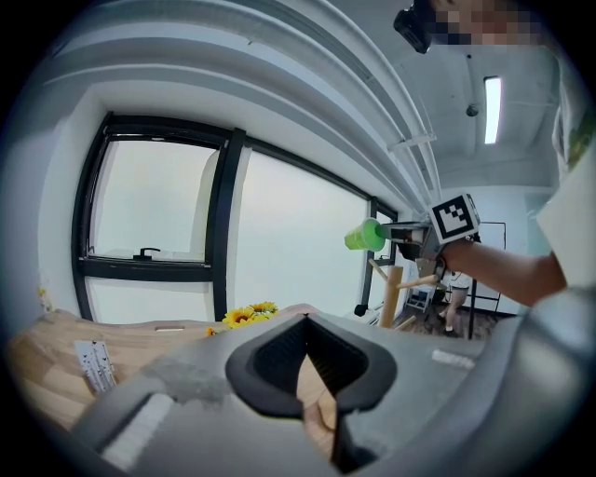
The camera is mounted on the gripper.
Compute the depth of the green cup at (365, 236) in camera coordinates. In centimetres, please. 27.1 centimetres
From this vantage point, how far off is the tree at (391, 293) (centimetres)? 18.6 centimetres
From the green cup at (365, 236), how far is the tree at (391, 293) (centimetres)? 12.5 centimetres
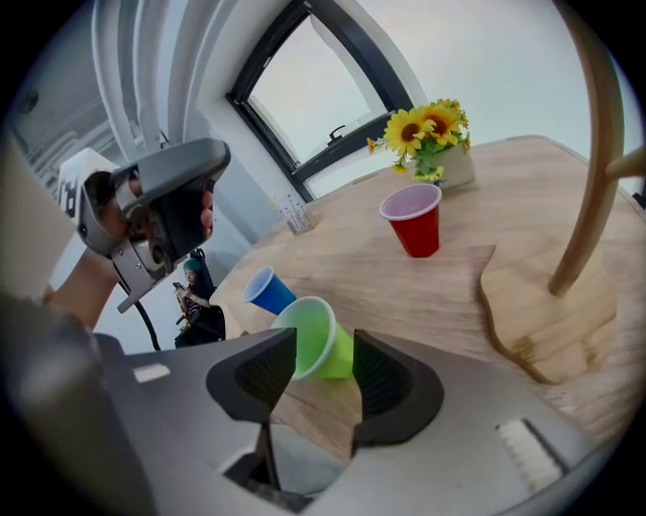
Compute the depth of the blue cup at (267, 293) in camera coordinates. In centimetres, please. 22.3 centimetres
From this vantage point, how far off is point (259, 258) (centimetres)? 63.1 centimetres
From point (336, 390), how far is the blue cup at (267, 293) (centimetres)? 16.0 centimetres
